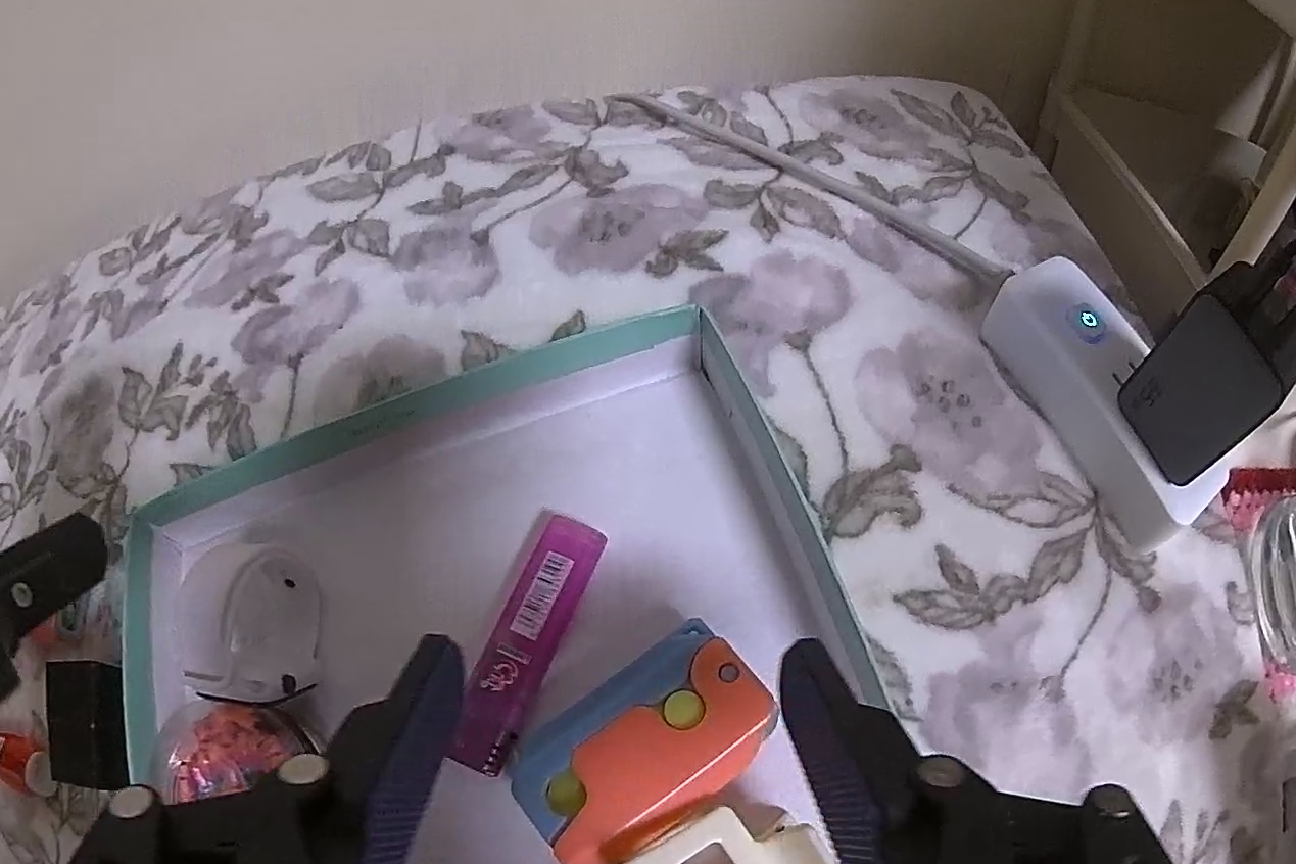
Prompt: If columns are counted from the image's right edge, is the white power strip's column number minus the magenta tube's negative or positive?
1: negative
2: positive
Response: 1

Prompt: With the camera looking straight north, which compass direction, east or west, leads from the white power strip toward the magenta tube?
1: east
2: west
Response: 2

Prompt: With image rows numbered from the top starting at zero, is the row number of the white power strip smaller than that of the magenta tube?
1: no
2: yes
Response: 2

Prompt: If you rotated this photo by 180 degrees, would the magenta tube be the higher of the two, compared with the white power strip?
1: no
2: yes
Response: 2

